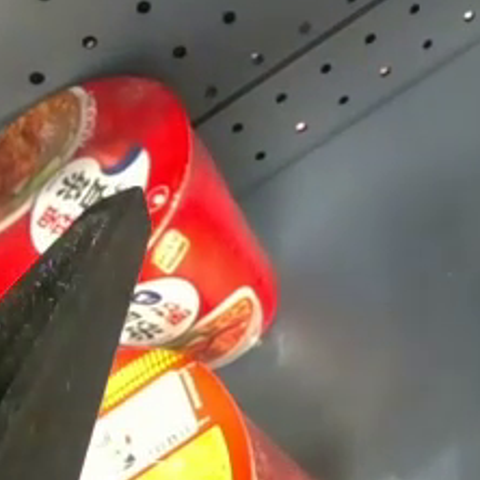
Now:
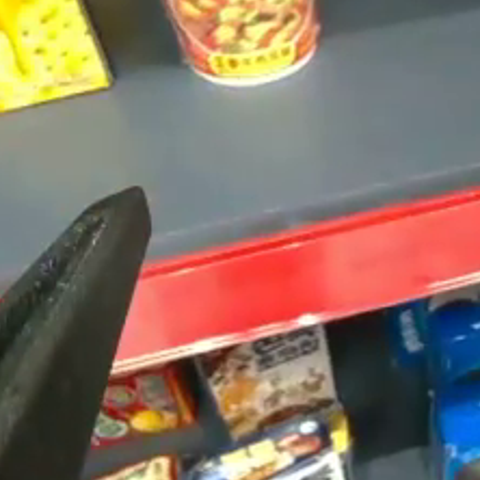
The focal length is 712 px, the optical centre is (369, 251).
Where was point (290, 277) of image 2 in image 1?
out of view
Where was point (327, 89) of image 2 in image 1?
out of view
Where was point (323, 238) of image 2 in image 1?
out of view
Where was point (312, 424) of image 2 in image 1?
out of view
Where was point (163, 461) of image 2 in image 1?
out of view
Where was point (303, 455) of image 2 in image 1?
out of view
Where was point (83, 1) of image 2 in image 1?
out of view
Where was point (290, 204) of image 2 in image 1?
out of view
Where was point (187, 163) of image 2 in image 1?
out of view
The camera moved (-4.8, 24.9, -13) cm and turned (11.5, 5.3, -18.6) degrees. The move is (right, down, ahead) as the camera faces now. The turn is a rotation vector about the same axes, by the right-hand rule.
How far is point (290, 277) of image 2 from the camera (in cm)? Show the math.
Same point in image 1: out of view, so can't triangulate
Depth ≈ 28.5 cm
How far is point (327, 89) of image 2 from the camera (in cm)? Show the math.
Same point in image 1: out of view, so can't triangulate
Depth ≈ 34.0 cm
